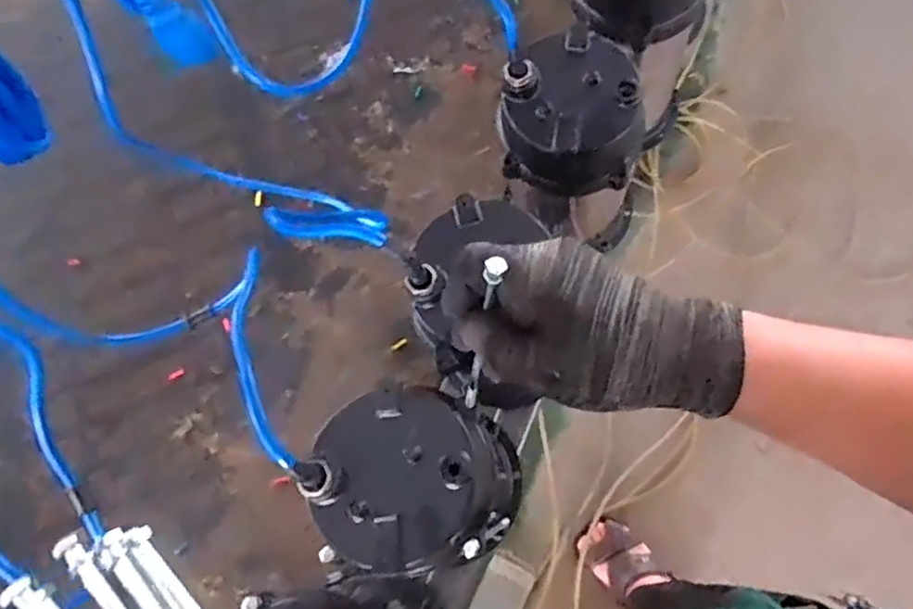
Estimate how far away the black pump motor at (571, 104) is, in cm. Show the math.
Edge pixels: (568, 31), (568, 197)
Real size ~ 13.7 cm
Apparent size = 197 - 31 = 166 px
Focal length ~ 660 px
Distance = focal length * real size / apparent size = 660 * 13.7 / 166 = 54.5 cm
